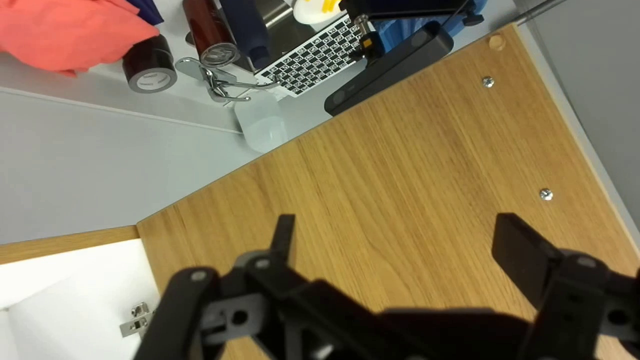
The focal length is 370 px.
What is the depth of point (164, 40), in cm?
102.7
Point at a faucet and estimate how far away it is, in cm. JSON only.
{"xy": [215, 82], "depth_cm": 122.9}
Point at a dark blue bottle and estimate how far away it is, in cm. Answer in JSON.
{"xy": [247, 30], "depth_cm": 94.8}
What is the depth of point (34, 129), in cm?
76.7
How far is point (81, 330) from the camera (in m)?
0.49
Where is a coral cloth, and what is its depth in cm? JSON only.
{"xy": [65, 35], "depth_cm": 79.5}
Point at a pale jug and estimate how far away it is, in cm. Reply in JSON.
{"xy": [261, 120], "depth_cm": 139.1}
